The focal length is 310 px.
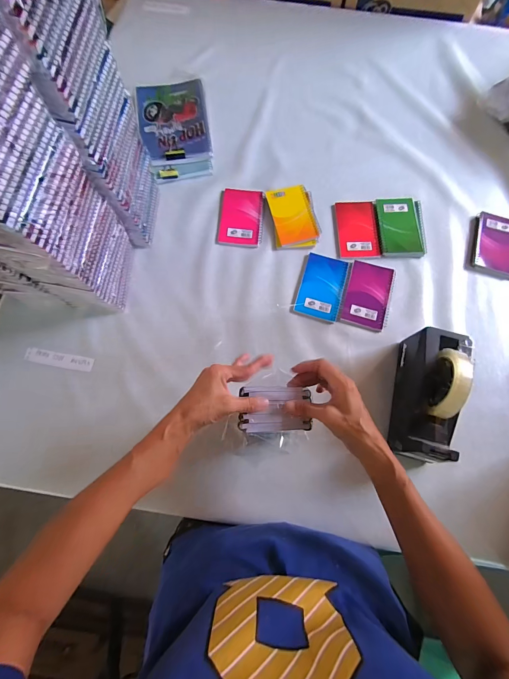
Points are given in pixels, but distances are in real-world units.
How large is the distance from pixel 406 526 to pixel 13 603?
384mm

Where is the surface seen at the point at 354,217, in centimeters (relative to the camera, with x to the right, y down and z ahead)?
(21.1, -25.6, 65.2)

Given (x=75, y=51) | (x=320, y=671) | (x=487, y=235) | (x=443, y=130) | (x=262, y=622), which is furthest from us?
(x=443, y=130)

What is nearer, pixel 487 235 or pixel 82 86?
pixel 82 86

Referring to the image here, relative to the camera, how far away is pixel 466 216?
663 mm

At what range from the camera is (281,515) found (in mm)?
498

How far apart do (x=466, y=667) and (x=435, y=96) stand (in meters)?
1.051

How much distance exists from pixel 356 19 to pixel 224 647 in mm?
1277

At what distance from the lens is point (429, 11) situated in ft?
2.704

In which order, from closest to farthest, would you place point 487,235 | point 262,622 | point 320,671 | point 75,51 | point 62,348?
point 320,671, point 262,622, point 75,51, point 62,348, point 487,235

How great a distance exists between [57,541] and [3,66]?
418mm

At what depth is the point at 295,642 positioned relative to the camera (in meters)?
0.249

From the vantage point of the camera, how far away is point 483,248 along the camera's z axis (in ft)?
2.083

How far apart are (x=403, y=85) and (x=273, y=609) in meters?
1.062

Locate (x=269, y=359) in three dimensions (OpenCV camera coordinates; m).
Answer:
(0.020, 0.027, 0.424)

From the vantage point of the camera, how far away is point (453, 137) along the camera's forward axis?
734 millimetres

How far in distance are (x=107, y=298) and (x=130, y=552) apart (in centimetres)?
111.1

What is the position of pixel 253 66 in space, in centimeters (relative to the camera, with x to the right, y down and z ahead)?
(-0.2, -67.6, 76.6)

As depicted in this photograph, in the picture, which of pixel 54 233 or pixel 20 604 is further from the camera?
pixel 54 233

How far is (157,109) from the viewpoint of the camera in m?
0.707

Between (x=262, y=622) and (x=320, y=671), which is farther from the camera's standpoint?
(x=262, y=622)

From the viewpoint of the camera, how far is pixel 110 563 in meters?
1.116

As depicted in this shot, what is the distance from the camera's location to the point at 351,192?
700mm
